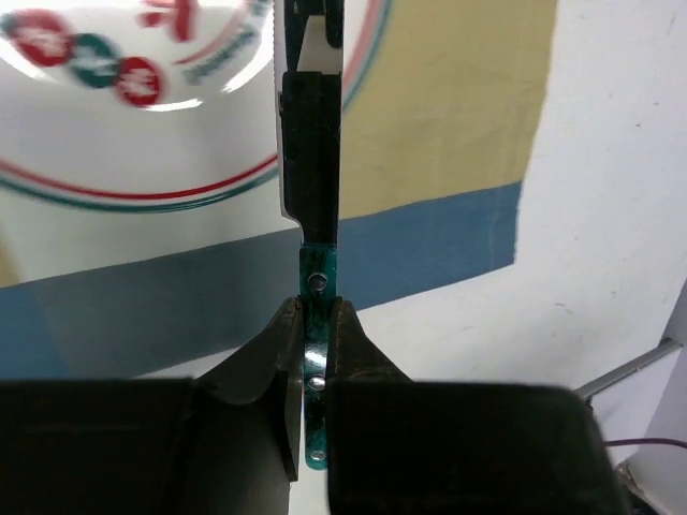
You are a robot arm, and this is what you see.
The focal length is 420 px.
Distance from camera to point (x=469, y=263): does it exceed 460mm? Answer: No.
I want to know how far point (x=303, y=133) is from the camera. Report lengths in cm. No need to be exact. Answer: ~11cm.
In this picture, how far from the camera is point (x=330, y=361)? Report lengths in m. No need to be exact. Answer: ~0.09m.
